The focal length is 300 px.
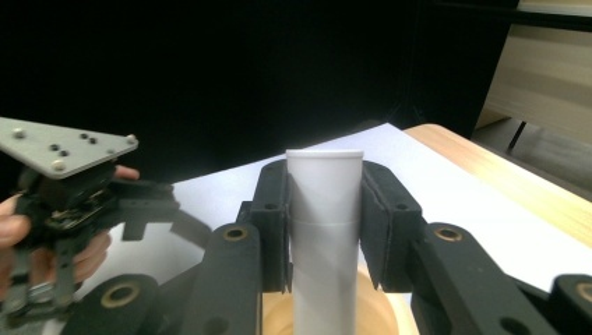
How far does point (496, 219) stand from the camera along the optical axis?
331 millimetres

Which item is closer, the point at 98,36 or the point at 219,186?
the point at 219,186

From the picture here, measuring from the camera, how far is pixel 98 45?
0.611 metres

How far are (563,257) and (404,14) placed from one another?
87.2 cm

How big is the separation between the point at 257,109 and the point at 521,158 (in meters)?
1.471

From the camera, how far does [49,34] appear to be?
0.570 m

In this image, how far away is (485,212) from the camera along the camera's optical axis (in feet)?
1.123

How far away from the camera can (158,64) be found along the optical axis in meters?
0.679

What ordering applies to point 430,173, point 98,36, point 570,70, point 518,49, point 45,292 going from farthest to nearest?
point 518,49 > point 570,70 > point 98,36 > point 430,173 > point 45,292

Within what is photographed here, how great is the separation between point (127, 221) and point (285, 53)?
67.1cm

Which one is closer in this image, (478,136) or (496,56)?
(496,56)

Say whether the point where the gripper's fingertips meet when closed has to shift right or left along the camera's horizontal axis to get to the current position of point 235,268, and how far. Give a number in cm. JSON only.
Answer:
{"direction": "left", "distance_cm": 2.0}

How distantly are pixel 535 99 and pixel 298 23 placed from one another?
46.81 inches

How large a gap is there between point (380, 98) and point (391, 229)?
3.423 feet

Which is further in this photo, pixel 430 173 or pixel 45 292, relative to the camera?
pixel 430 173

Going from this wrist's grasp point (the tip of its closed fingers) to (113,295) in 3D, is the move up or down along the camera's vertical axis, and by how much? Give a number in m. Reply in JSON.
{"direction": "down", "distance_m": 0.017}

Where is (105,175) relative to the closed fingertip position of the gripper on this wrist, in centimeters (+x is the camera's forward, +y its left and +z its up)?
(10.8, 14.8, 0.1)

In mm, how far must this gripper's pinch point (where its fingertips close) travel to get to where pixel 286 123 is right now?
810

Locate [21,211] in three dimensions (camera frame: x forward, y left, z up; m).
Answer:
(0.199, 0.181, -0.029)

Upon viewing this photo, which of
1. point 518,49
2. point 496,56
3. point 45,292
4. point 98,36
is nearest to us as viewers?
point 45,292

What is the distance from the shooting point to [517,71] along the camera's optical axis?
136.6cm

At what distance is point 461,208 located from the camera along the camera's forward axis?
13.83 inches

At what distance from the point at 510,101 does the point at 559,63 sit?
0.820ft

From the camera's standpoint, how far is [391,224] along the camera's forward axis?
0.231 ft

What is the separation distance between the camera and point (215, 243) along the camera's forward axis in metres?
0.065

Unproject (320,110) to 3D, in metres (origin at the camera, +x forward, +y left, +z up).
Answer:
(0.949, -0.078, 0.175)

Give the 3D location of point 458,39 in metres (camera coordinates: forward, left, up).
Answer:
(1.068, -0.578, 0.452)
